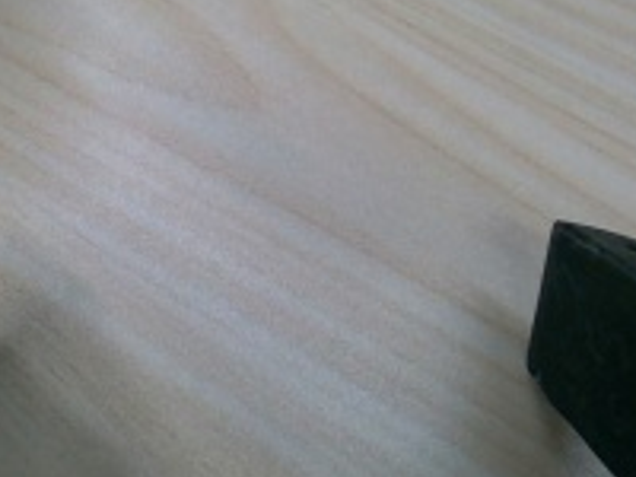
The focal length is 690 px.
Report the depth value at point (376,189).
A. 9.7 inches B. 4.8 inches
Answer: B
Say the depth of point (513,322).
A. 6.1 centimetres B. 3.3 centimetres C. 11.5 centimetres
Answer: C
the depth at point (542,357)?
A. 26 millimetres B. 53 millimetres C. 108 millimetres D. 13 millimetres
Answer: C
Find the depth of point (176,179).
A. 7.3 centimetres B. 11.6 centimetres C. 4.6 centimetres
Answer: B
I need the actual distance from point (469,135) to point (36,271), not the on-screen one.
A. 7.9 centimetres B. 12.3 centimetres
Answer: A
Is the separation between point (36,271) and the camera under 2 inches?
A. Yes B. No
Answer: B
